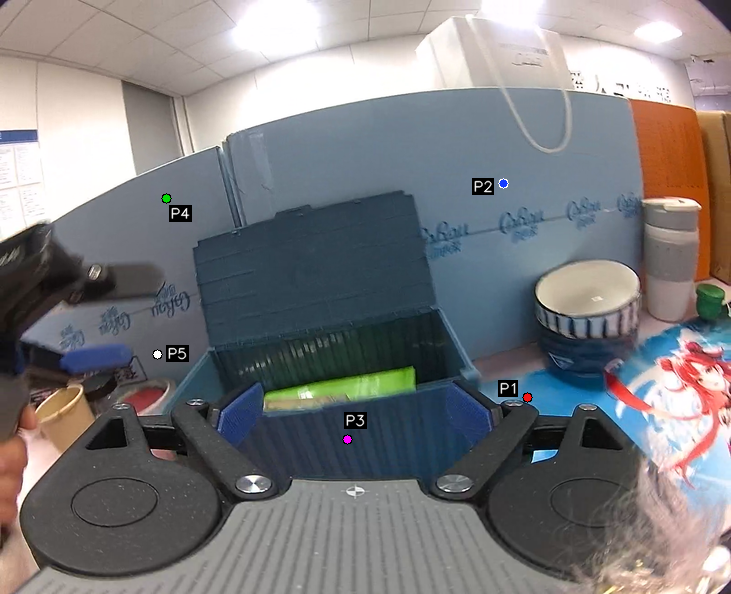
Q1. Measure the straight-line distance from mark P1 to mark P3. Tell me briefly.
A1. About 17.7 centimeters, straight-line.

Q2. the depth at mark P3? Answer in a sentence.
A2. Mark P3 sits about 18.9 centimeters away.

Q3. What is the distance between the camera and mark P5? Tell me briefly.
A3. 34.2 centimeters.

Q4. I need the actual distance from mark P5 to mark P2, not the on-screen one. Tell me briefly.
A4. Close to 40.6 centimeters.

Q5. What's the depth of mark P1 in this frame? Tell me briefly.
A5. Estimated at 26.9 centimeters.

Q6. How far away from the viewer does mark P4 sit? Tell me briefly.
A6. Looks like 28.8 centimeters.

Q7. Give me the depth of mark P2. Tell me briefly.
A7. Maybe 28.3 centimeters.

